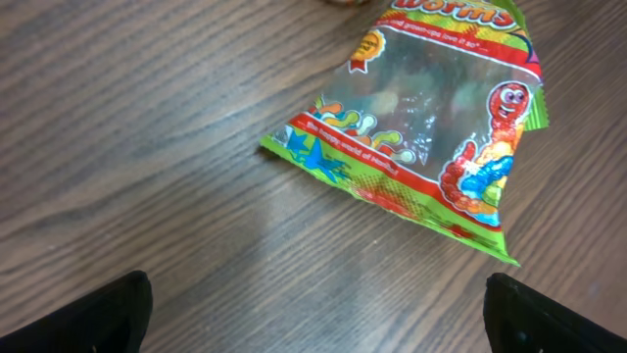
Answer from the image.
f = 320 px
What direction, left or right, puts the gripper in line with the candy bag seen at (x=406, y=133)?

Right

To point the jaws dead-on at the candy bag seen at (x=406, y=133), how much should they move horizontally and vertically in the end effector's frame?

0.045 m right / 0.023 m up

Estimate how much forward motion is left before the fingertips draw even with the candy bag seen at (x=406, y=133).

About 0.077 m

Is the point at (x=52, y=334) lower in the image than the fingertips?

Yes

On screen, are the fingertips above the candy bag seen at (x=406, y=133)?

No

